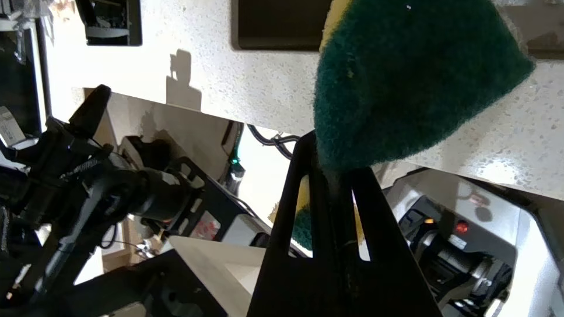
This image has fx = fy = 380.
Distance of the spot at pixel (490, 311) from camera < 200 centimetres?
yes

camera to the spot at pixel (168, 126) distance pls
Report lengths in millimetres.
2464 millimetres

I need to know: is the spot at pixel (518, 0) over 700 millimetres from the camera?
no

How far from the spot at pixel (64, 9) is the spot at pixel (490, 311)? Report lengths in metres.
1.384 metres

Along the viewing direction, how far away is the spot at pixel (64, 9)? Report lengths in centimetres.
99.2 centimetres

